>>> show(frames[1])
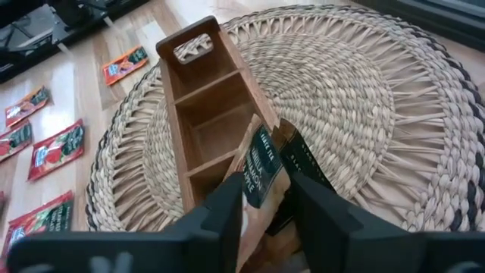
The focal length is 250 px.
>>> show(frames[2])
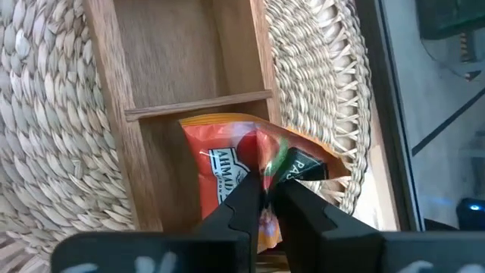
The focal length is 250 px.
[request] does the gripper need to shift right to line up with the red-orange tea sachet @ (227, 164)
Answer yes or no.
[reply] No
